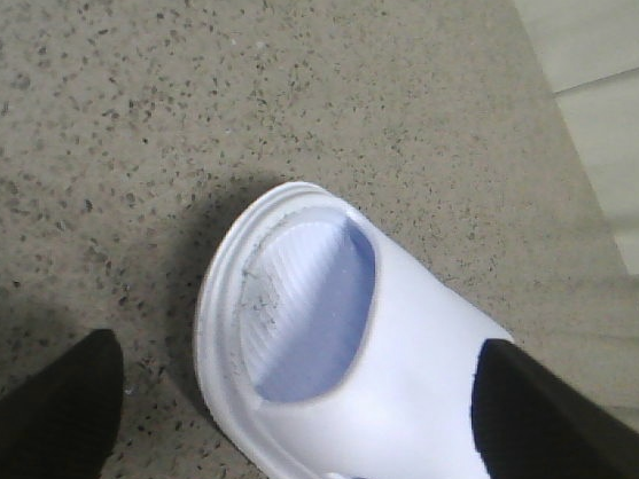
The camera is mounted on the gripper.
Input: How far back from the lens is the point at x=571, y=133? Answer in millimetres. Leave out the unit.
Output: 518
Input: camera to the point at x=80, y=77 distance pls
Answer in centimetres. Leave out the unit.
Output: 15.7
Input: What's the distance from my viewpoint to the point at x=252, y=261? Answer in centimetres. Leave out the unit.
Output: 16.2
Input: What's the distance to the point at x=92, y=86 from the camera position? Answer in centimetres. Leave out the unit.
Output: 15.9
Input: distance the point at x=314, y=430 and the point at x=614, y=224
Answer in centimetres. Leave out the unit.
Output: 53.4
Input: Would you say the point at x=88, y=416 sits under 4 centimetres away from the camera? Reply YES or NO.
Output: NO.
